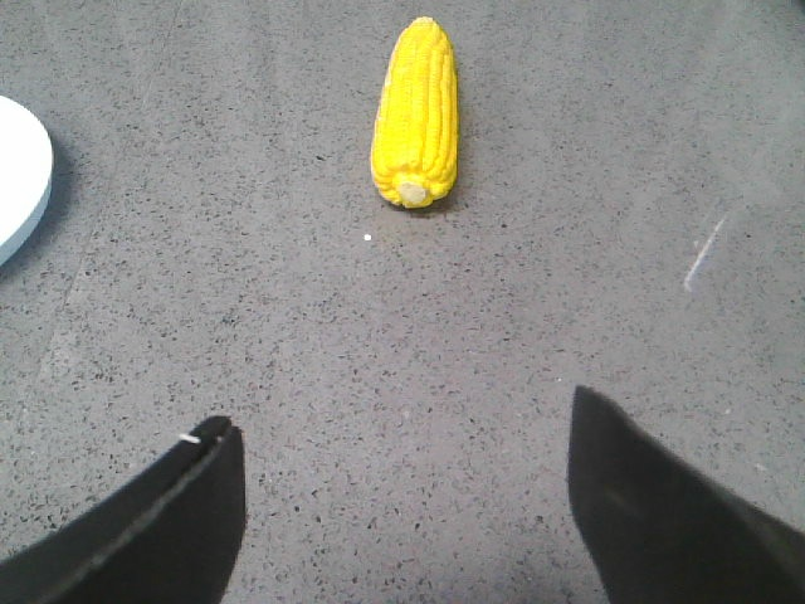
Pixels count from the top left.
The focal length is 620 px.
You're looking through the wrist camera. How would you move to aim straight at the corn? Use a full sentence. Answer: Lining the jaws up with the corn requires a translation of 5 millimeters right and 23 millimeters up.
Question for the scene: gripper goes 400 millimeters ahead in its facing direction — is the corn still beyond it? Answer: no
